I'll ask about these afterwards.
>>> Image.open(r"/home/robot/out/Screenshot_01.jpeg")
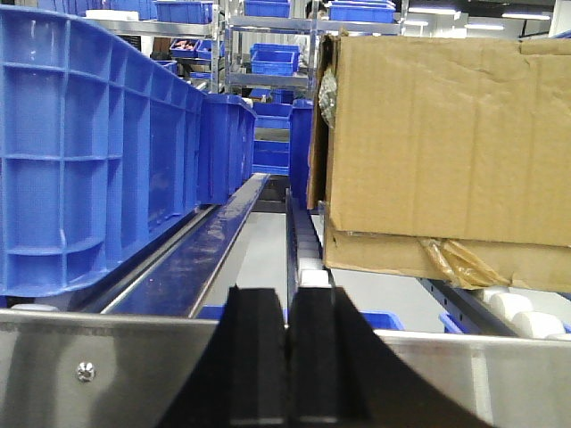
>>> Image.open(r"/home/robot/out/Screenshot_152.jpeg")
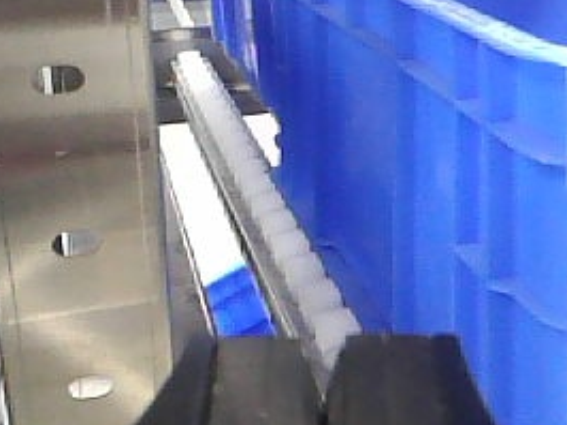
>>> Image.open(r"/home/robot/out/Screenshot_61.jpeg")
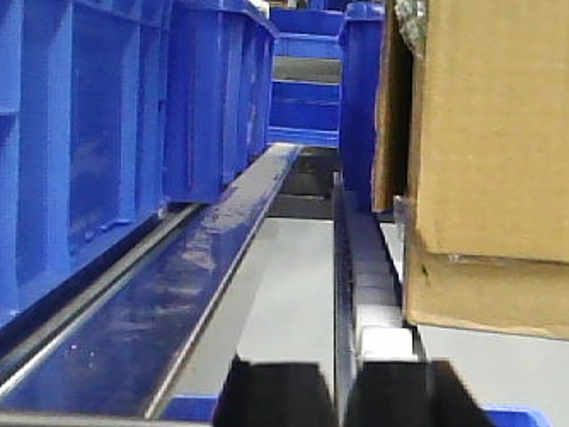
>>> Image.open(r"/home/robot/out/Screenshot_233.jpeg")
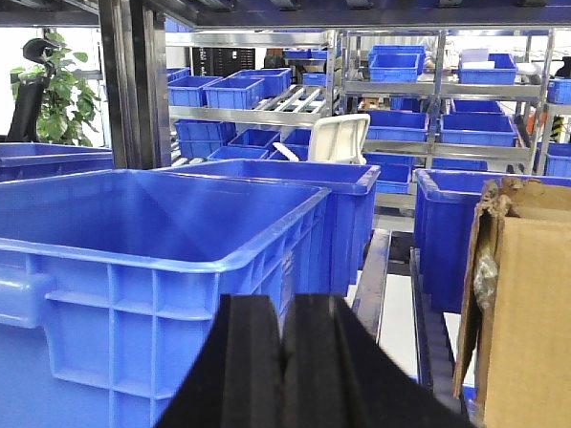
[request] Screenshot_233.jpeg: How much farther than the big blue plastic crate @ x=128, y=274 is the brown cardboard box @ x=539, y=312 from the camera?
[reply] Roughly 6.0 cm farther from the camera.
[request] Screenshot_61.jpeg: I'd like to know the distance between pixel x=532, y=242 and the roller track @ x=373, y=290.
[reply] My estimate is 9.2 cm.
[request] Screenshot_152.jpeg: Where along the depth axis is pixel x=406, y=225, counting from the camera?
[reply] I'd estimate 41.3 cm.
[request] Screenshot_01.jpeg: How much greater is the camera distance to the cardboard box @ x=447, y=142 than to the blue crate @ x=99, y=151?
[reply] 6.0 cm farther.
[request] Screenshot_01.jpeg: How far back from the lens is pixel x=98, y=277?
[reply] 28.5 cm from the camera.
